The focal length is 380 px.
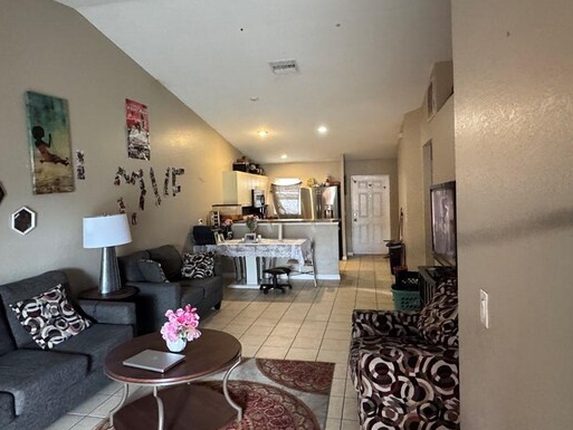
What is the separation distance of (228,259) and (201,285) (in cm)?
223

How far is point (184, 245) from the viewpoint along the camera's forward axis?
573 centimetres

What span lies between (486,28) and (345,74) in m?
3.72

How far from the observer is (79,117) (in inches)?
146

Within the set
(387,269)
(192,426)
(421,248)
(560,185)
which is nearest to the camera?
(560,185)

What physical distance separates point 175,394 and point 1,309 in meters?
1.40

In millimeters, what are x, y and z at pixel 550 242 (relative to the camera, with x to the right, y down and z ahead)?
(529, 55, 782)

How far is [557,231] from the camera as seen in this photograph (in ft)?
2.46

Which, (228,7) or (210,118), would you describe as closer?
(228,7)

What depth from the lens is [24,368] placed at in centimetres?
240

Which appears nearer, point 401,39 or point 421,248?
point 401,39

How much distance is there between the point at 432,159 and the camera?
4.72 metres

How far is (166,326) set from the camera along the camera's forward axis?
7.81ft

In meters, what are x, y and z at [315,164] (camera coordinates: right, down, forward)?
(0.69, -1.22, 9.14)

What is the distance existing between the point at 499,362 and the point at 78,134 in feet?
12.8

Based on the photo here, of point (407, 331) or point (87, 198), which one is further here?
point (87, 198)

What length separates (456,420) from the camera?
6.43 ft

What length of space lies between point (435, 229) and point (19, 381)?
3.64 meters

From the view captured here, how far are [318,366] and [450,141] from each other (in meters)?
2.43

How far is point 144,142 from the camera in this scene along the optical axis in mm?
4771

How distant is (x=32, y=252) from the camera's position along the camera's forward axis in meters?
3.16

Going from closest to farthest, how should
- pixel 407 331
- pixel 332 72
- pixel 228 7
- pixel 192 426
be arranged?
1. pixel 192 426
2. pixel 407 331
3. pixel 228 7
4. pixel 332 72

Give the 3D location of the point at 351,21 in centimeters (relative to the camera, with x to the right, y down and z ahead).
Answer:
(62, -187, 363)
